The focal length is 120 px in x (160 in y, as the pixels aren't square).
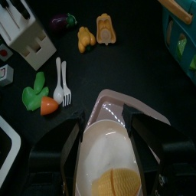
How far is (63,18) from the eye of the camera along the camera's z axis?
1.068 feet

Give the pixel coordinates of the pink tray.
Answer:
(104, 114)

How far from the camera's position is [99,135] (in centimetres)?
22.9

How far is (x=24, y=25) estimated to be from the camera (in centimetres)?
24.3

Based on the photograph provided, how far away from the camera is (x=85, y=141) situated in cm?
22.6

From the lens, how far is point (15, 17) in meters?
0.25

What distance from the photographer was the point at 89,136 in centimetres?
22.8

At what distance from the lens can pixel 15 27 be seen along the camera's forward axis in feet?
0.80
